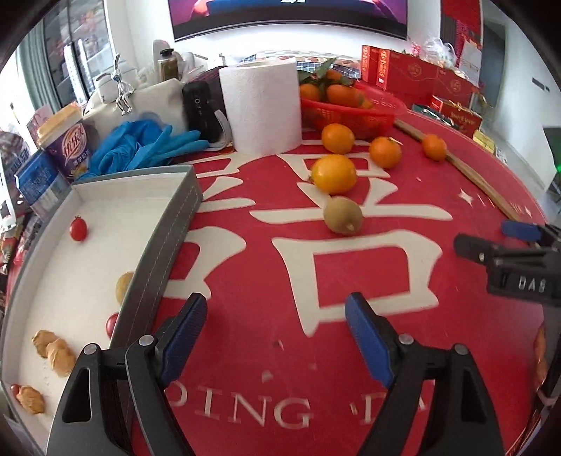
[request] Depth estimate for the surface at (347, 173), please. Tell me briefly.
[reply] The surface at (347, 173) has a depth from the camera of 15.8 centimeters.
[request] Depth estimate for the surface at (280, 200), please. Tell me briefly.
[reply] The surface at (280, 200) has a depth from the camera of 17.6 centimeters.
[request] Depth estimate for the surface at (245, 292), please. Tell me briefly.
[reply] The surface at (245, 292) has a depth from the camera of 13.0 centimeters.
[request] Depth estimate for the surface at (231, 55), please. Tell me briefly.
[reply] The surface at (231, 55) has a depth from the camera of 121.1 centimeters.
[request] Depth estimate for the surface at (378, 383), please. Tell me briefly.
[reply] The surface at (378, 383) has a depth from the camera of 8.9 centimeters.
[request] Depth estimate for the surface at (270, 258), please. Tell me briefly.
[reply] The surface at (270, 258) has a depth from the camera of 14.4 centimeters.
